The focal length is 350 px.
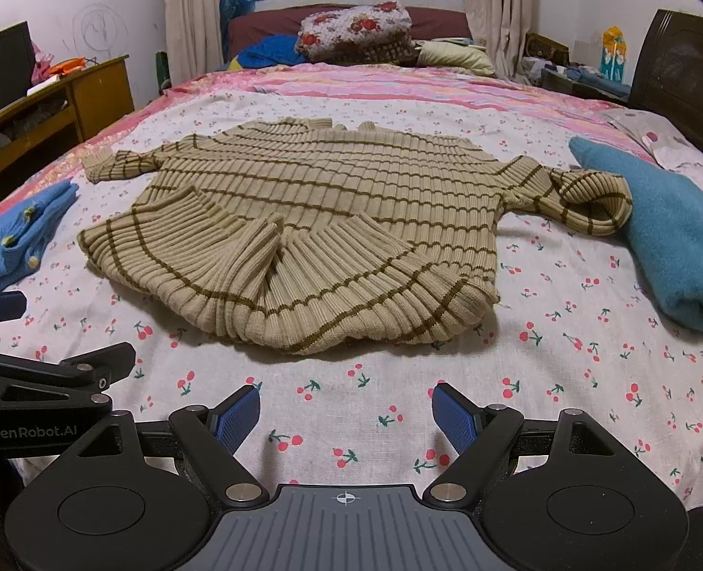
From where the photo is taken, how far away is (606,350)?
0.202 m

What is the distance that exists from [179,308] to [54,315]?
0.518ft

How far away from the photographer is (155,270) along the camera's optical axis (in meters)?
0.227

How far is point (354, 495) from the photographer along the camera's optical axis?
54mm

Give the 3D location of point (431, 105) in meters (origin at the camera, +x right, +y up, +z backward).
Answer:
(0.167, 0.380, -0.649)

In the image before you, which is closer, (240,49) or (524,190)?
(524,190)

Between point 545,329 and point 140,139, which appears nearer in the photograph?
point 545,329

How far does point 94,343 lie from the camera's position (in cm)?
22.0

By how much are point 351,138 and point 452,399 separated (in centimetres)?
38.9

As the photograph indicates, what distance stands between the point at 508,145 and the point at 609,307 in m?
0.360

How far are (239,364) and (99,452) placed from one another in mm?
146

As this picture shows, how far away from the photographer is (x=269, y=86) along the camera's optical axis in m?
0.835

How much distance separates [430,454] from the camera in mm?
162

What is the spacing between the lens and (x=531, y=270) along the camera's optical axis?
0.269m

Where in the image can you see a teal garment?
[664,231]

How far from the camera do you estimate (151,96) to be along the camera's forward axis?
198.6 cm

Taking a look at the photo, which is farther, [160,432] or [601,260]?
[601,260]

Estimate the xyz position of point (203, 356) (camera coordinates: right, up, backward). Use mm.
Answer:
(-99, -47, -214)
